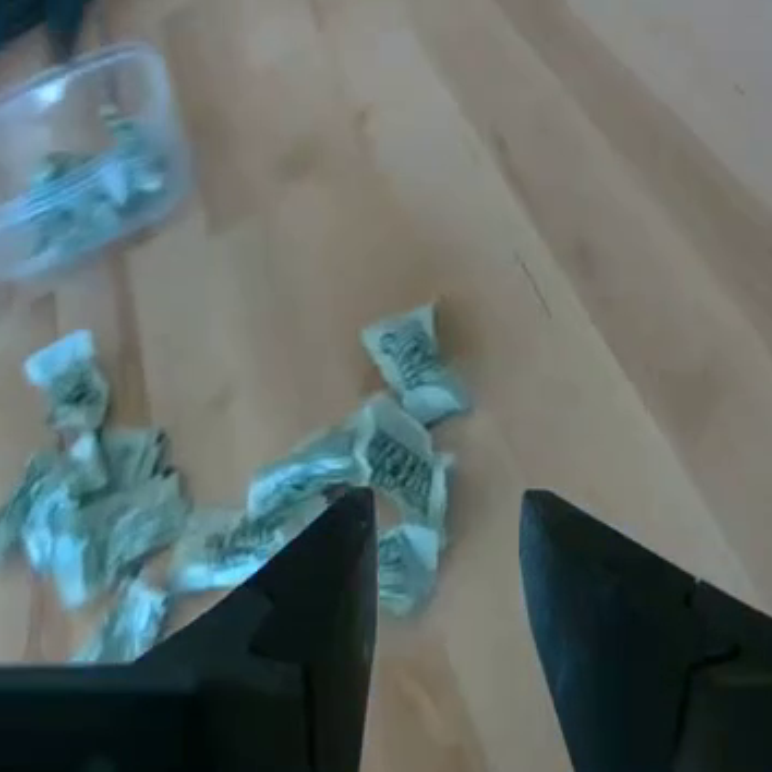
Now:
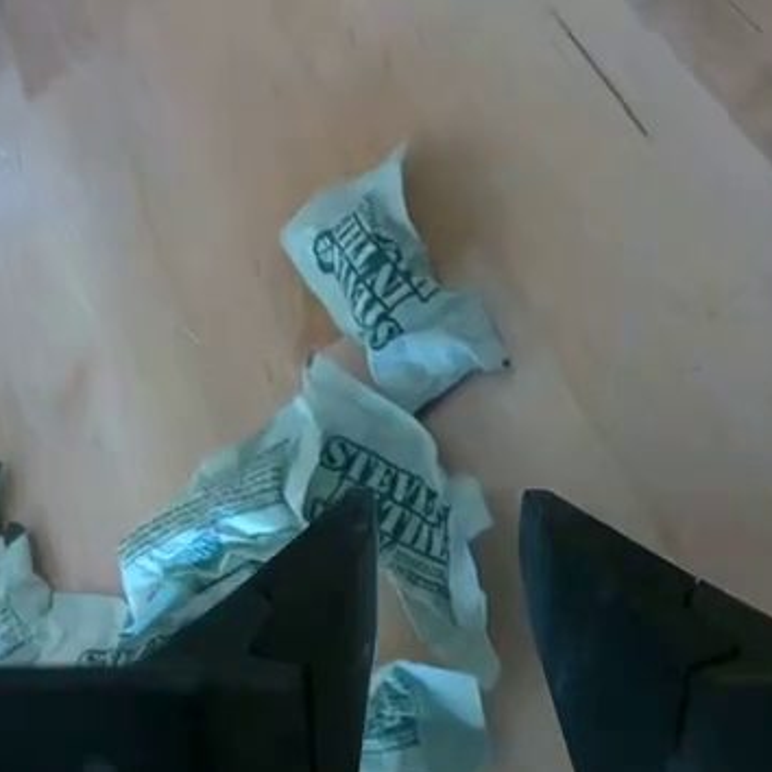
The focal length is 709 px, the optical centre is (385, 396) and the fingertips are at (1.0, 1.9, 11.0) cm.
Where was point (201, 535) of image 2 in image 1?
[301, 468]
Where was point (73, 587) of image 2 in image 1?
[205, 504]
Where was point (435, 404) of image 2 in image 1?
[434, 422]
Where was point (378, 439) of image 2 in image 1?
[401, 434]
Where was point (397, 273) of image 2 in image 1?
[425, 356]
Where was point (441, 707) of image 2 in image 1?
[415, 555]
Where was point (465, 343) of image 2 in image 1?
[452, 395]
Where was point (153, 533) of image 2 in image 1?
[271, 468]
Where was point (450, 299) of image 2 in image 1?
[447, 374]
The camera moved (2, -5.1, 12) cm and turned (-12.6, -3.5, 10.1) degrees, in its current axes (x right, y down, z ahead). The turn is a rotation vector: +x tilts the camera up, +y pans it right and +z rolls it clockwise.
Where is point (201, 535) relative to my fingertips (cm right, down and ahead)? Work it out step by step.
Match in image 1: (301, 468)
Lens distortion: small
Corrected for the turn = (301, 468) rotated by (12.6, 3.5, -10.1) degrees = (345, 322)
Disparity in y = 322 − 535 = -213 px
Pixels from centre = 322 − 396 = -74 px
Depth = (focal length × move down − pixels from centre × move ahead) / disparity = (709 × (-5.1) − (-74) × 12) / (-213) = (-3615.9 − (-888)) / (-213) = -2727.9 / (-213) = 12.8 cm
Right of the camera = (x − centre x) × depth / focal length = (201 − 385) × 12.8 / 709 = -3.3 cm
Down from the camera = (y − centre y) × depth / focal length = (535 − 396) × 12.8 / 709 = 2.5 cm
From the fingertips = (right, down, depth) − fingertips = (-3.3, 2.5, 12.8) − (1.0, 1.9, 11.0) = (-4.3, 0.6, 1.8) cm
Between the fingers? no
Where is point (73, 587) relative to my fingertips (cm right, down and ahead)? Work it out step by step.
Match in image 1: (205, 504)
Lens distortion: small
Corrected for the turn = (205, 504) rotated by (12.6, 3.5, -10.1) degrees = (260, 373)
Disparity in y = 373 − 587 = -214 px
Pixels from centre = 373 − 396 = -23 px
Depth = (focal length × move down − pixels from centre × move ahead) / disparity = (709 × (-5.1) − (-23) × 12) / (-214) = (-3615.9 − (-276)) / (-214) = -3339.9 / (-214) = 15.6 cm
Right of the camera = (x − centre x) × depth / focal length = (73 − 385) × 15.6 / 709 = -6.9 cm
Down from the camera = (y − centre y) × depth / focal length = (587 − 396) × 15.6 / 709 = 4.2 cm
From the fingertips = (right, down, depth) − fingertips = (-6.9, 4.2, 15.6) − (1.0, 1.9, 11.0) = (-7.9, 2.3, 4.6) cm
Between the fingers? no
